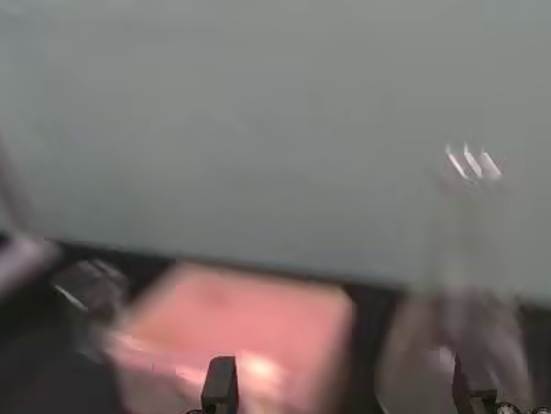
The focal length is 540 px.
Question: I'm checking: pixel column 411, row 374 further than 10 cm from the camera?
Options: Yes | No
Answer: Yes

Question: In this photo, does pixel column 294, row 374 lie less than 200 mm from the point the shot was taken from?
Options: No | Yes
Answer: No

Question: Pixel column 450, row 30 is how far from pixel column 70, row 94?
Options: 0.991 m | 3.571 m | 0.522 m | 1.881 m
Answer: 0.522 m

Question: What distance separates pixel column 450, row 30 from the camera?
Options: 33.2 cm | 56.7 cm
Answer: 56.7 cm

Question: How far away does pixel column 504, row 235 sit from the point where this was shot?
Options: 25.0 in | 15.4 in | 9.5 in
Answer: 25.0 in

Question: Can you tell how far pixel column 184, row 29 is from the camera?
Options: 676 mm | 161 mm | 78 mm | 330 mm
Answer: 676 mm

